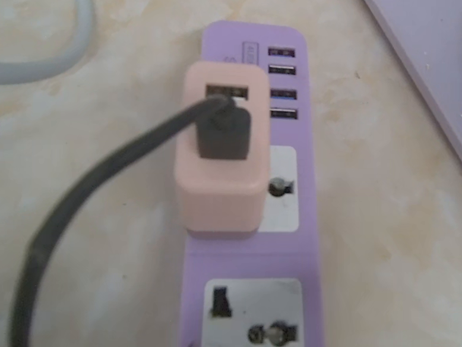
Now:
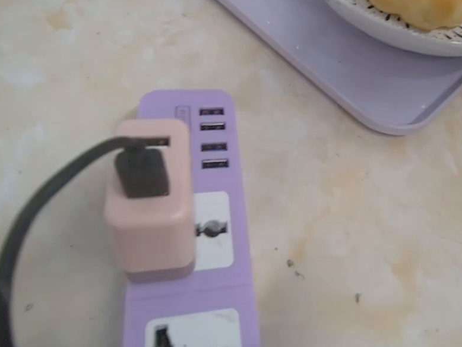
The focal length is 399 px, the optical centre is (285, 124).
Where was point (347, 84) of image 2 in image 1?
out of view
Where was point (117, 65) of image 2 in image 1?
hidden
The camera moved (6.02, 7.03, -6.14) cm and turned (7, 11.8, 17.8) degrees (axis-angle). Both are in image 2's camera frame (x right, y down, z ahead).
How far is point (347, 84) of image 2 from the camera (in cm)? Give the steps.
Match in image 1: out of view, so can't triangulate
Estimated depth ≈ 26.7 cm
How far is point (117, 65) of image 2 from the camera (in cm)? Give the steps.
Match in image 1: hidden, so can't triangulate
Estimated depth ≈ 24.4 cm
